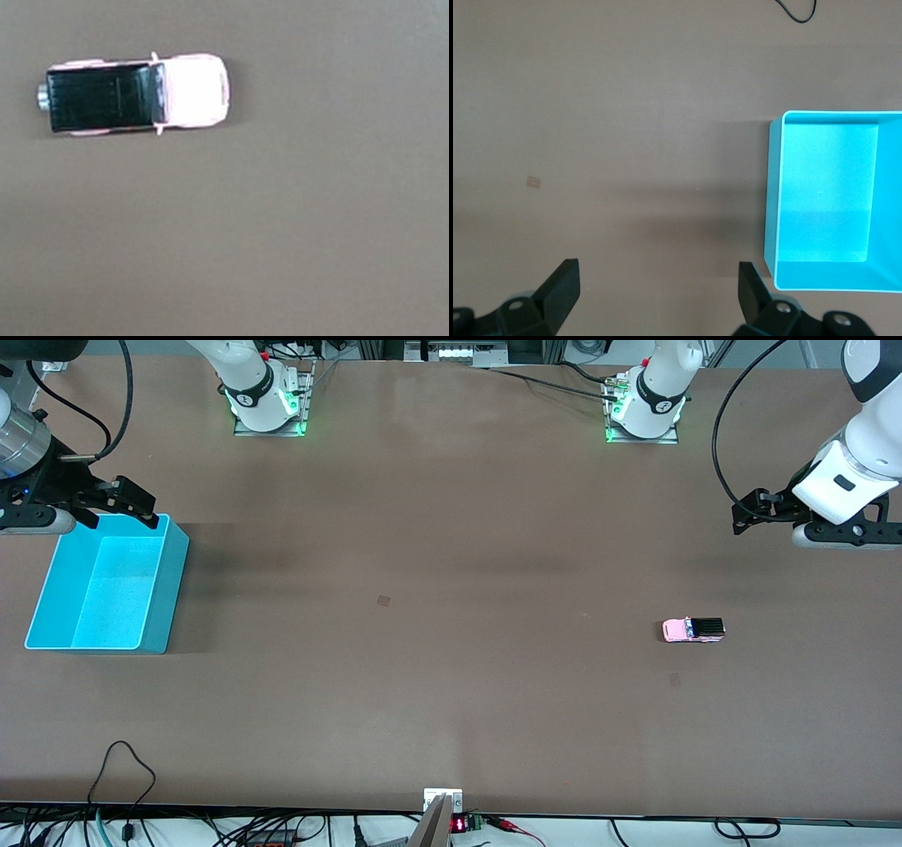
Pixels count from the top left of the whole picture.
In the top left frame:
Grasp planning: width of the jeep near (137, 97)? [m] roughly 0.048 m
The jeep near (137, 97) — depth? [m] Roughly 0.497 m.
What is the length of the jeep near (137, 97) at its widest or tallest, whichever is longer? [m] About 0.136 m, I think.
